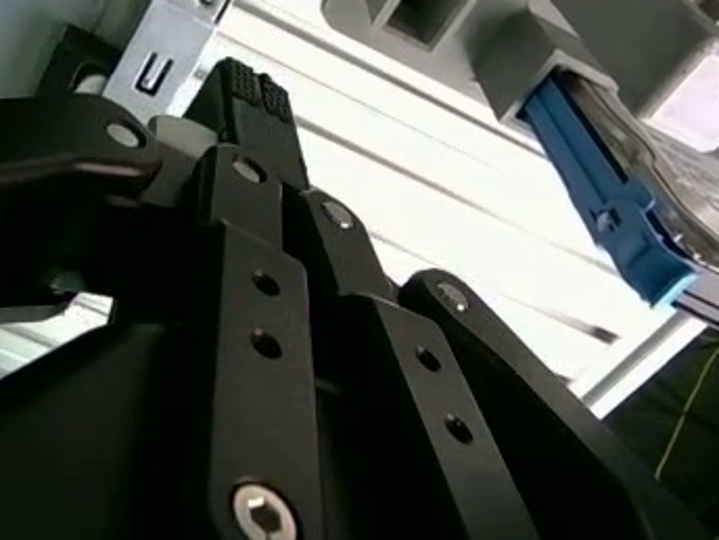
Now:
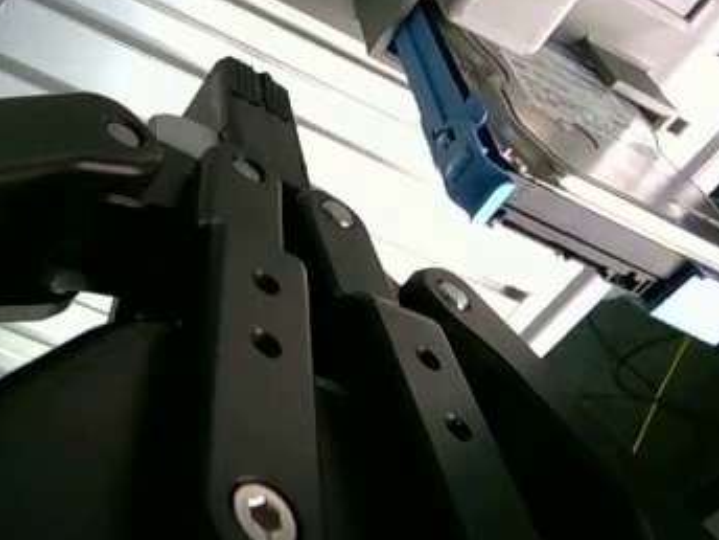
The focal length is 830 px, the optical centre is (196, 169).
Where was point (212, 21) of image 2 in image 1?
[334, 83]
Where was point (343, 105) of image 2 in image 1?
[453, 160]
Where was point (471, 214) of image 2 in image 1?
[651, 301]
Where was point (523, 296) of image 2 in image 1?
[613, 338]
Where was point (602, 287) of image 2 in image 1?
[693, 331]
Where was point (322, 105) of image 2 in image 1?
[433, 160]
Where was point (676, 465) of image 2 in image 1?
[700, 477]
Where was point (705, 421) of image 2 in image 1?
out of view
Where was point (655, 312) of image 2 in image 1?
out of view
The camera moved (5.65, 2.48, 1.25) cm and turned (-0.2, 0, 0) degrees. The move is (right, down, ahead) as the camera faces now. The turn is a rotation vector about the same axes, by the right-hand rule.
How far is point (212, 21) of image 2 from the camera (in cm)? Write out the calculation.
In image 1: (334, 83)
Lens distortion: small
Without the rotation = (334, 83) rotated by (0.2, 0, 0) degrees = (334, 80)
Disparity in x = 334 - 212 = 122 px
Pixels from centre = 334 - 196 = 138 px
Depth = (focal length * move right - pixels from centre * move ahead) / disparity = (830 * 5.65 - 138 * 1.25) / 122 = (4689.5 - 172.5) / 122 = 4517 / 122 = 37.0 cm
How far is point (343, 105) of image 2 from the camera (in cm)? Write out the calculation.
In image 1: (453, 160)
Lens distortion: small
Without the rotation = (453, 160) rotated by (0.2, 0, 0) degrees = (453, 157)
Disparity in x = 453 - 343 = 110 px
Pixels from centre = 453 - 196 = 257 px
Depth = (focal length * move right - pixels from centre * move ahead) / disparity = (830 * 5.65 - 257 * 1.25) / 110 = (4689.5 - 321.25) / 110 = 4368.25 / 110 = 39.7 cm
